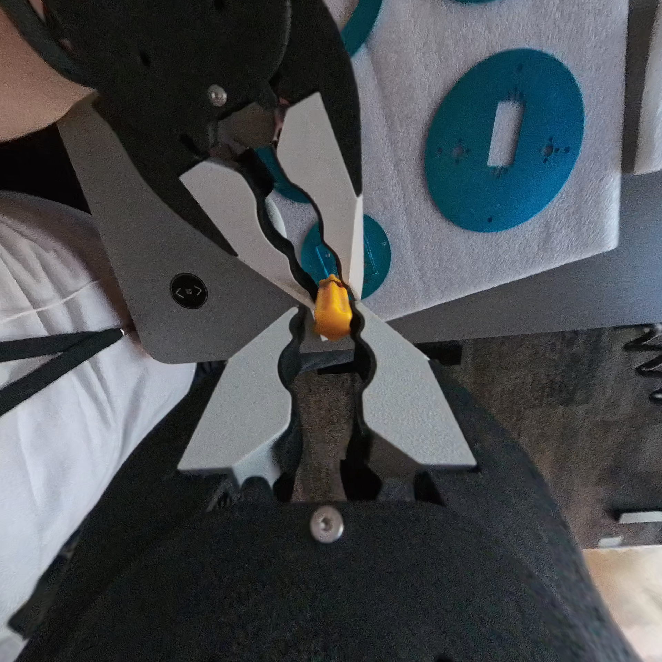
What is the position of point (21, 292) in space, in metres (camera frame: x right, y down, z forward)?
(-0.253, -0.031, 0.227)

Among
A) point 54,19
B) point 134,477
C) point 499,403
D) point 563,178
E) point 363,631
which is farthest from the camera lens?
point 499,403

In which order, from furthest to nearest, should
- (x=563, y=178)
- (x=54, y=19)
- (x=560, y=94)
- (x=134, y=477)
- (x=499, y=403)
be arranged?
(x=499, y=403)
(x=563, y=178)
(x=560, y=94)
(x=54, y=19)
(x=134, y=477)

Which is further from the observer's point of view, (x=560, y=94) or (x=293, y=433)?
(x=560, y=94)

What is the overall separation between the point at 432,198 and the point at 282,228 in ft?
0.421

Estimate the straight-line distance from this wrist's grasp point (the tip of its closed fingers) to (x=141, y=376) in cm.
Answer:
26.7

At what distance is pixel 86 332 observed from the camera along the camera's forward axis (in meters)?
0.252

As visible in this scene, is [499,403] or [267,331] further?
[499,403]

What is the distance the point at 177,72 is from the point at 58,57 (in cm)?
11.0

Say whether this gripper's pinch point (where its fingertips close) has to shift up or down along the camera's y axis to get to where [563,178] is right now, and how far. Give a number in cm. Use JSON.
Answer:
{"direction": "up", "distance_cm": 11.1}

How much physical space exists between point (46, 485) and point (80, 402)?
0.065 meters

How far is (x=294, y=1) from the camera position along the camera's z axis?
89 millimetres

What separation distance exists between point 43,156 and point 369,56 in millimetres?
381

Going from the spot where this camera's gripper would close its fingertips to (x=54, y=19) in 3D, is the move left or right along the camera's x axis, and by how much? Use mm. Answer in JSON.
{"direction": "left", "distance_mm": 85}

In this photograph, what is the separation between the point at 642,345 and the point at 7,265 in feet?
2.320

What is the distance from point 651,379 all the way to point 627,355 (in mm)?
176

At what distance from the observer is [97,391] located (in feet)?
0.864

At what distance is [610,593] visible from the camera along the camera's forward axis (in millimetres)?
1686

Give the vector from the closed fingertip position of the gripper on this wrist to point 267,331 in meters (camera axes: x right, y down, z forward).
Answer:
(-0.024, 0.013, -0.043)

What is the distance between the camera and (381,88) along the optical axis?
20.5 centimetres

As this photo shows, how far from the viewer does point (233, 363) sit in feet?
0.310

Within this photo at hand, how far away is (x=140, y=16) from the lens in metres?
0.086

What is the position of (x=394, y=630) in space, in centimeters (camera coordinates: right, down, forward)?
(0.9, 4.2, 3.9)

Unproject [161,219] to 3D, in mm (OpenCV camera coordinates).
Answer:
(-147, -97, 241)

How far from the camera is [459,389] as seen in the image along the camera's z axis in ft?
0.275

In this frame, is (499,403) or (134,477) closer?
(134,477)

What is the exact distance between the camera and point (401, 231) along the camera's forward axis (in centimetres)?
24.3
